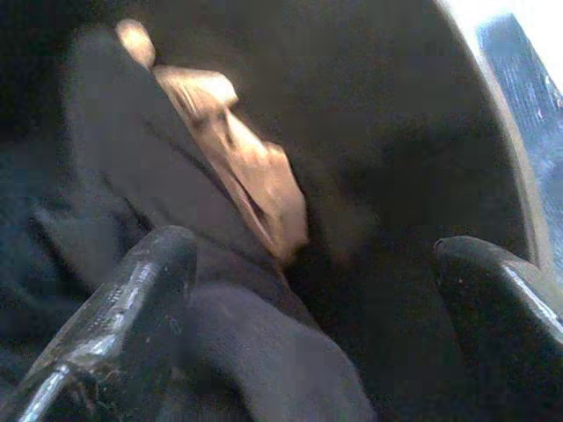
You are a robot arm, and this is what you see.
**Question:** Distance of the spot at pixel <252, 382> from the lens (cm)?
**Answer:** 8.7

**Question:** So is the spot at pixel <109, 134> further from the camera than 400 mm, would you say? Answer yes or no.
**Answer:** No.

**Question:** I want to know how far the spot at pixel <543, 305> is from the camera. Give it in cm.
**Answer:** 6.4

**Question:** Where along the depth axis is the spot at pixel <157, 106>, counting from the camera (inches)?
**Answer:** 7.7

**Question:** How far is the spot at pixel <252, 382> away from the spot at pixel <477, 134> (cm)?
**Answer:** 12.2

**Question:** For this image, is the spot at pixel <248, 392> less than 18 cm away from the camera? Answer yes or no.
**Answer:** Yes.

